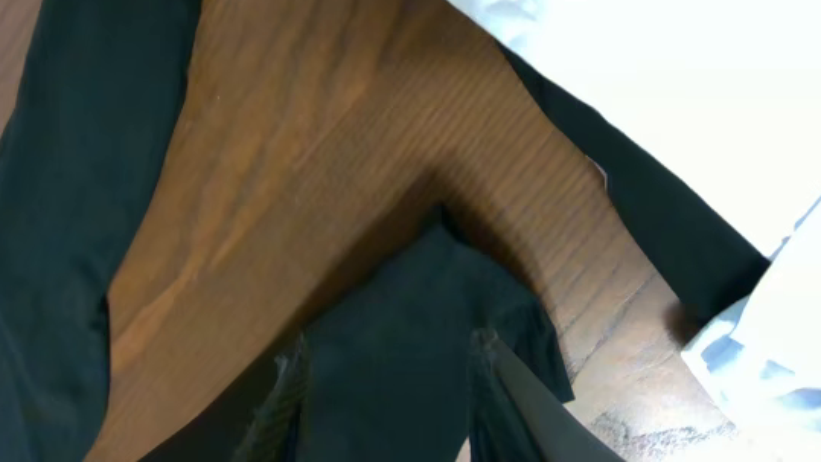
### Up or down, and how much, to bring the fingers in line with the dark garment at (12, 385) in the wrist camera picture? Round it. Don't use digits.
Down eighteen centimetres.

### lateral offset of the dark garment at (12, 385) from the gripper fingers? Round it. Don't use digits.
Left twenty-five centimetres.

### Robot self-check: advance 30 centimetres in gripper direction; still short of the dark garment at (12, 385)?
No.

